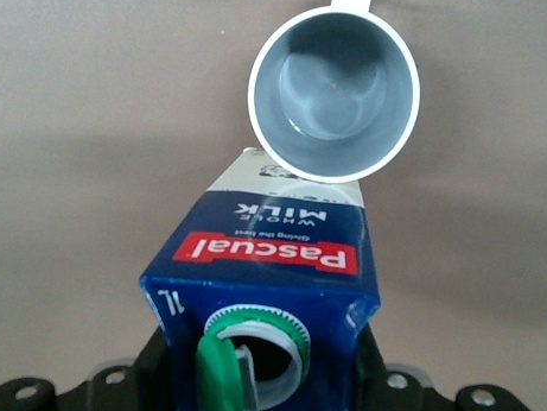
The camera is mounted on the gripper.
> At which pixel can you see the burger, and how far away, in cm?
I don't see the burger anywhere in the frame.
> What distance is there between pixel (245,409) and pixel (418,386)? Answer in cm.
About 4.6 centimetres apart.
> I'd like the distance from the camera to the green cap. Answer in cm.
Estimated at 11.9 centimetres.
